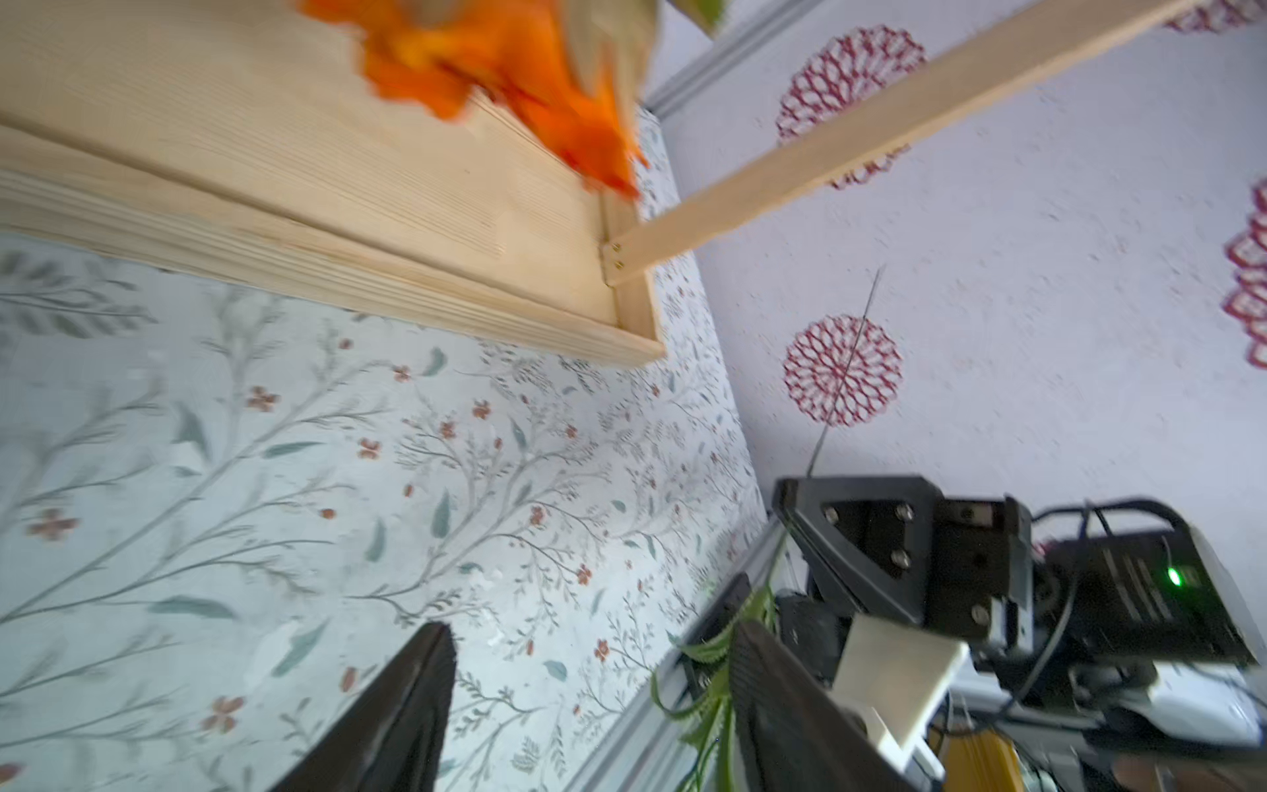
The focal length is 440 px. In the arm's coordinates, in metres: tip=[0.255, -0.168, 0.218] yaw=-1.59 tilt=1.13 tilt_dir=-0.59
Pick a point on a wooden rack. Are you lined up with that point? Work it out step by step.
Wooden rack: at (225, 157)
Going straight down, the gripper lands at: (283, 612)
Gap right in the image ≈ -0.082 m
Gap up in the image ≈ 0.219 m
Image right, in the arm's axes = (cos(yaw), sin(yaw)) = (cos(-1.59), sin(-1.59)) = (-0.019, -1.000)
Image up, in the arm's axes = (-sin(yaw), cos(yaw)) = (1.000, -0.019)
Move = gap right × image right + gap up × image up = -0.082 × (-0.019, -1.000) + 0.219 × (1.000, -0.019) = (0.221, 0.078) m
New position = tip + move = (0.255, -0.168) + (0.221, 0.078) = (0.476, -0.090) m
Distance to move = √(0.221² + 0.078²) = 0.234 m
Lined up (within 0.02 m)? 0.234 ≥ 0.02, so no
